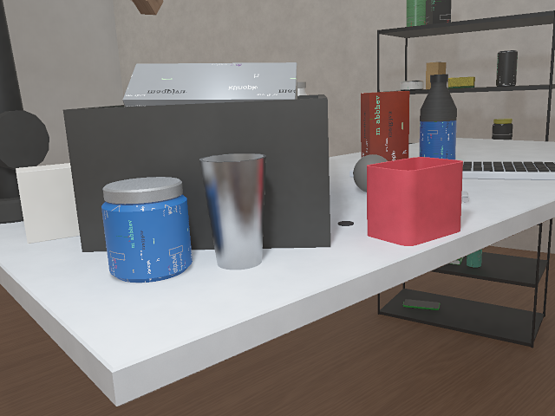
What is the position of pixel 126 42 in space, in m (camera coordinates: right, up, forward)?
(-1.260, 1.383, 4.288)

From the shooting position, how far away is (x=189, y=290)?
485 millimetres

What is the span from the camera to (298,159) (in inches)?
22.75

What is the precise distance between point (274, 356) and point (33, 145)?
4.144 feet

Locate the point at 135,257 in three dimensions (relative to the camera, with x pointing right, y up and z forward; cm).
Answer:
(-13.8, -4.8, 50.0)

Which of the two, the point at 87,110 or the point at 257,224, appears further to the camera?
the point at 87,110

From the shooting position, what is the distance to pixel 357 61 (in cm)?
318.5

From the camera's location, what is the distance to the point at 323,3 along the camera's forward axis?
127.17 inches

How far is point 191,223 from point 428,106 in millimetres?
498

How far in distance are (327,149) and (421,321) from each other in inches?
64.45

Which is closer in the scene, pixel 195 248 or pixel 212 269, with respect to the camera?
pixel 212 269

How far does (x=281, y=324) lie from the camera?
1.466ft

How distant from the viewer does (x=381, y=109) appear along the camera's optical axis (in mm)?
921

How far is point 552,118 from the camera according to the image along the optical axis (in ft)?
8.707

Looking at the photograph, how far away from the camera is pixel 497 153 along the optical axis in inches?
51.38

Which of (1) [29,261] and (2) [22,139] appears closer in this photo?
(1) [29,261]

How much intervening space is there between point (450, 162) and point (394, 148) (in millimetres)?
310
